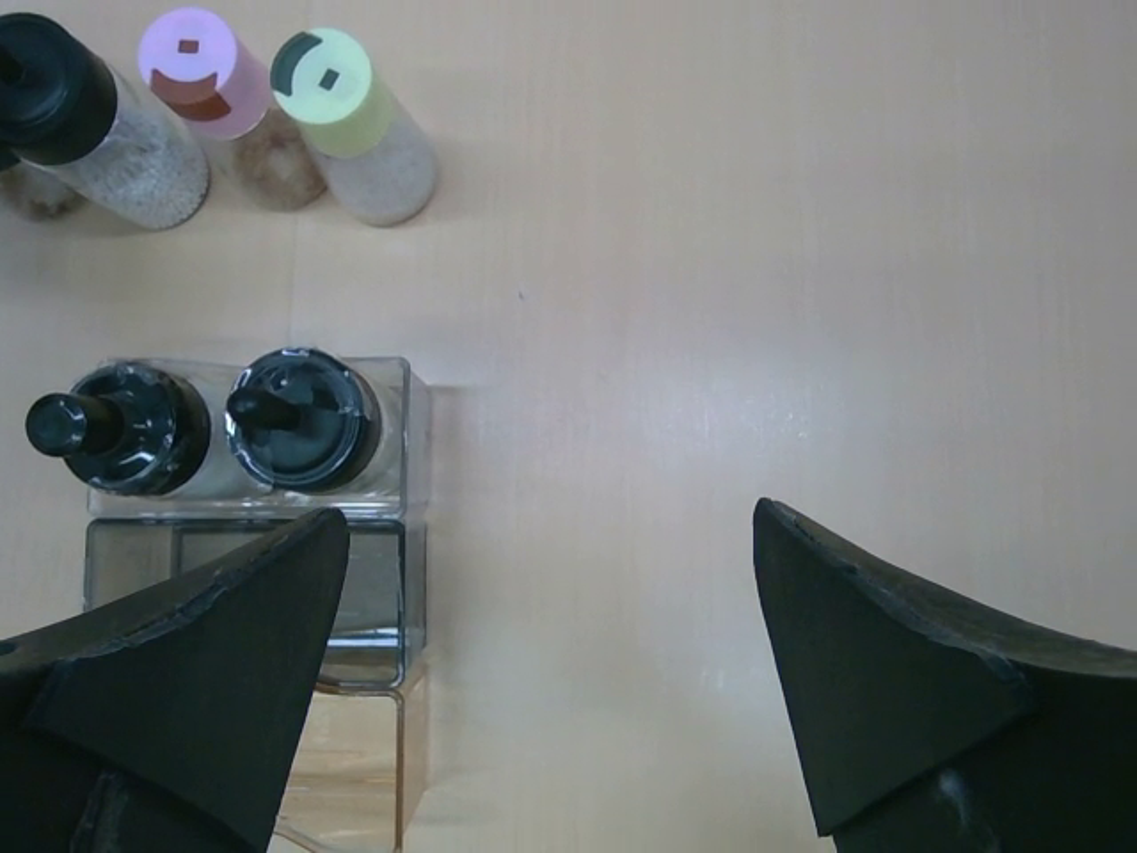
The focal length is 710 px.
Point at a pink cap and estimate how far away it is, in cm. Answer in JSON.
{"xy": [196, 63], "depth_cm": 31.7}
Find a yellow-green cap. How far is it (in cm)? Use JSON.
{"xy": [329, 87], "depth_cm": 31.5}
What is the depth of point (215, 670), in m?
0.094
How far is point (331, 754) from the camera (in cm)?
38.7
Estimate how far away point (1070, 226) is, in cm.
41.0
